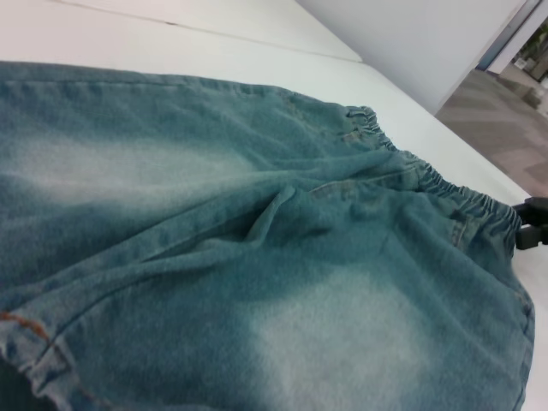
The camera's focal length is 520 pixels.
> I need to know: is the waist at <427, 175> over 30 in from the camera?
no
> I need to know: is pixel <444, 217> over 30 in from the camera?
no
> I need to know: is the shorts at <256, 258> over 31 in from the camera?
no
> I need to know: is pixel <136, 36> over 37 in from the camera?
no
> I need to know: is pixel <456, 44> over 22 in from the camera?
yes
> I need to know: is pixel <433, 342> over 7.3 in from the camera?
yes
